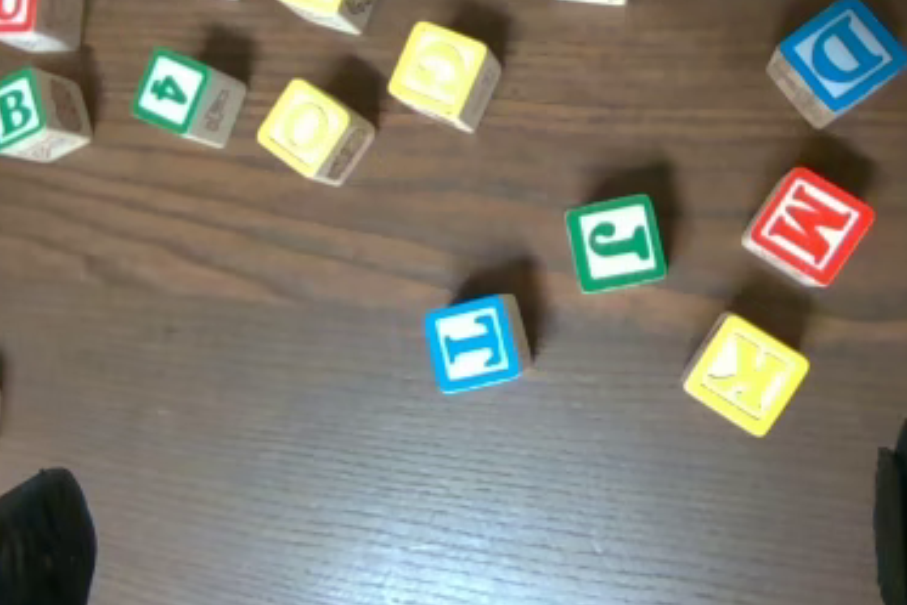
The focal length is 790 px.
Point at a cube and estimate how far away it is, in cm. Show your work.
Position in the image: (840, 57)
Opposite edges: (807, 25), (864, 98)
Span in pixels = √((864 − 807)² + (98 − 25)²) = 93 px
Actual span ≈ 3.1 cm
Distance = focal length × actual span / span in pixels = 790 × 3.1 / 93 = 26.3 cm
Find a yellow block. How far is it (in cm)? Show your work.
Position in the image: (747, 370)
Opposite edges: (704, 349), (788, 402)
Span in pixels = √((788 − 704)² + (402 − 349)²) = 99 px
Actual span ≈ 3.1 cm
Distance = focal length × actual span / span in pixels = 790 × 3.1 / 99 = 24.7 cm
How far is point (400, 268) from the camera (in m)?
0.323
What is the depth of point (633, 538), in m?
0.293
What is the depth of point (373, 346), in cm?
32.4
